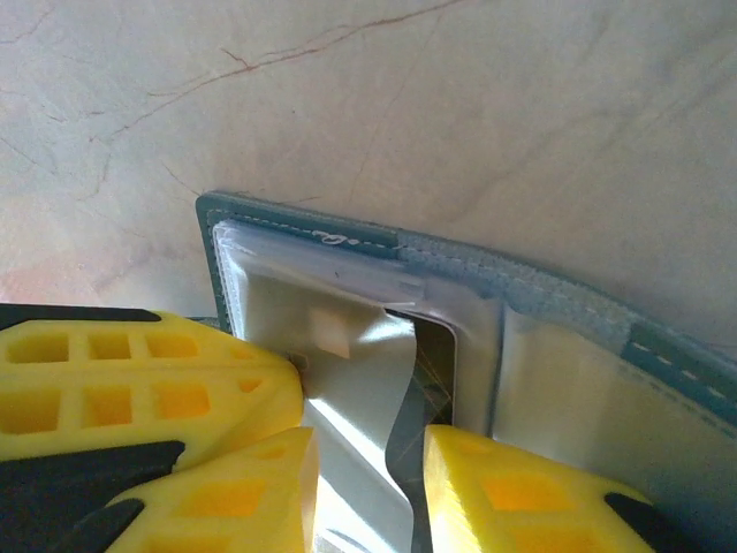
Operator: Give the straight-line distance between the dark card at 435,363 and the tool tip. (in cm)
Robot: 2.4
